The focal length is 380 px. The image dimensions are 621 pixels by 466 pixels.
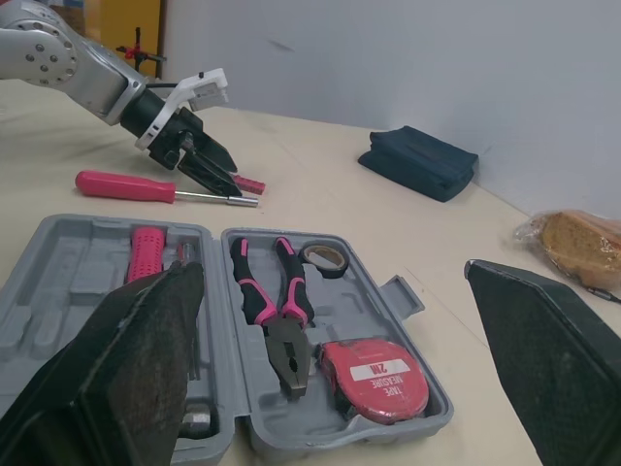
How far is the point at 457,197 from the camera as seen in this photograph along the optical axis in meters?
0.669

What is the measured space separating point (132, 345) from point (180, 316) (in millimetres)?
23

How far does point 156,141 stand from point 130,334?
1.227ft

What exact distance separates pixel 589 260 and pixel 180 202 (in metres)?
0.503

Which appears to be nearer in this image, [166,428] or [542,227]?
[166,428]

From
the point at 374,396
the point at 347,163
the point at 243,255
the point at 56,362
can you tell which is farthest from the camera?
the point at 347,163

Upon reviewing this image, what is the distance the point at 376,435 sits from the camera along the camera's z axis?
0.639 feet

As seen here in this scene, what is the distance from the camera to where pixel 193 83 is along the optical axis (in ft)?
1.282

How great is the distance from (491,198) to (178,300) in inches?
29.25

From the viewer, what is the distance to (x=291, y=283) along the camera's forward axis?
284 millimetres

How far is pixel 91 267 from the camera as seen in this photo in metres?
0.248

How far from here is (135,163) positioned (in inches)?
16.89

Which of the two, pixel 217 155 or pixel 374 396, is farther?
pixel 217 155

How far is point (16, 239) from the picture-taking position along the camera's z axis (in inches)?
10.75

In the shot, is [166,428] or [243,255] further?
[243,255]

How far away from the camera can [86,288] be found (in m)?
0.231

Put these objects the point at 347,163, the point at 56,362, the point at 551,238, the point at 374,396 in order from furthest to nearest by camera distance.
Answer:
the point at 347,163
the point at 551,238
the point at 374,396
the point at 56,362

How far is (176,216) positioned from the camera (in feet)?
1.182

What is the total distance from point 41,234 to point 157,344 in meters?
0.242

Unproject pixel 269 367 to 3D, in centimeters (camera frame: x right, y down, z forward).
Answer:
(-2.4, 7.4, 21.5)

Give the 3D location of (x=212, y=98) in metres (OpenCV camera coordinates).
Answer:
(-0.105, -0.146, 0.406)

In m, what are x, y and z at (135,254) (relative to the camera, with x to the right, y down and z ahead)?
(-0.124, 0.013, 0.269)

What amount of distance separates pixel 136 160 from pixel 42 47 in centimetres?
13.9
